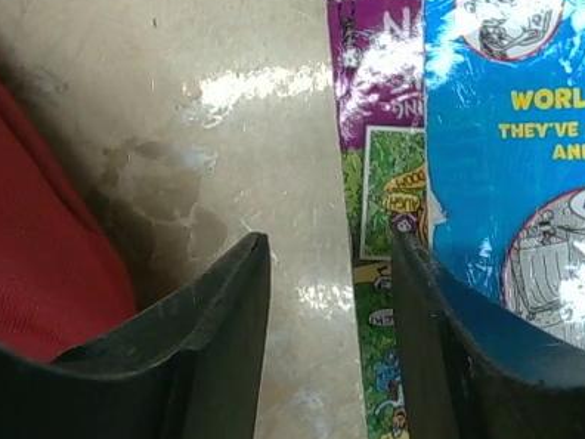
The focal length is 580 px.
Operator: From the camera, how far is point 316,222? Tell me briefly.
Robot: Point 316,222 is at a depth of 202 millimetres.
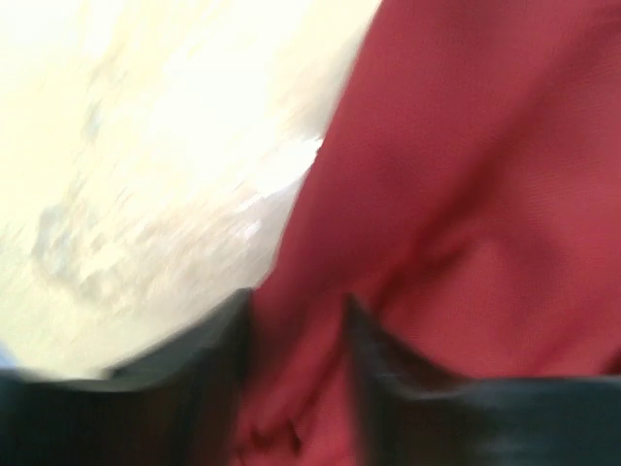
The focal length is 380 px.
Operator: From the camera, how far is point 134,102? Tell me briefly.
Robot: Point 134,102 is at a depth of 211 millimetres.
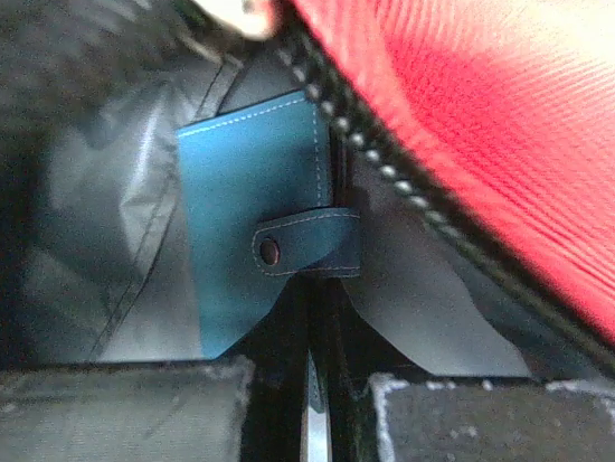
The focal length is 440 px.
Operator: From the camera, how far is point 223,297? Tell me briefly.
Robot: Point 223,297 is at a depth of 166 millimetres.
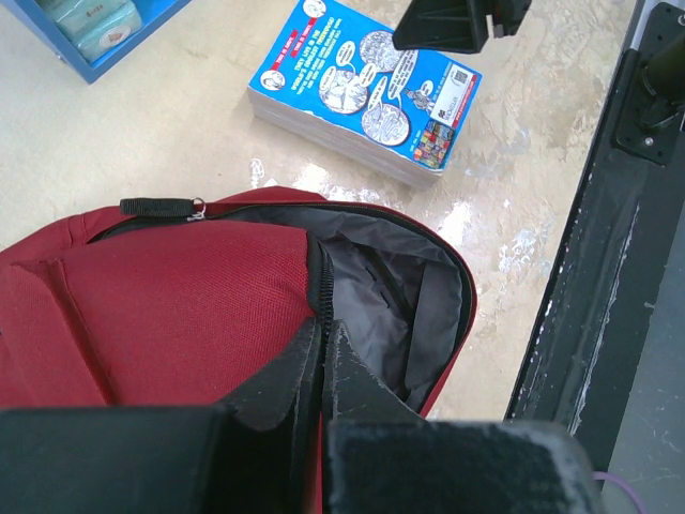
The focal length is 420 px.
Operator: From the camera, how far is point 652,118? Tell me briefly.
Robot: Point 652,118 is at a depth of 469 millimetres.
